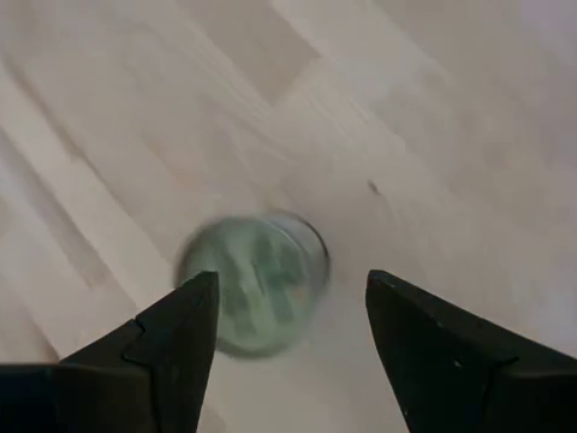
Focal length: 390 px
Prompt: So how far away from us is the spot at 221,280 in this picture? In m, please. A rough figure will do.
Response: Estimated at 0.22 m.

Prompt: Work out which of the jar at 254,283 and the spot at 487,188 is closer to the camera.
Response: The jar at 254,283 is the nearer one.

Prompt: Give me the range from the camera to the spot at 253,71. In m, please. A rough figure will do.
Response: The spot at 253,71 sits about 0.29 m away.

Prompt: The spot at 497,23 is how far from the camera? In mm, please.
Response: Around 256 mm.

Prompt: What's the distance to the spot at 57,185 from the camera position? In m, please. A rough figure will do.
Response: Somewhere near 0.32 m.

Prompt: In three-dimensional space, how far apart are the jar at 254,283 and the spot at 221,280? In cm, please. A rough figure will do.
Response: Looks like 2 cm.

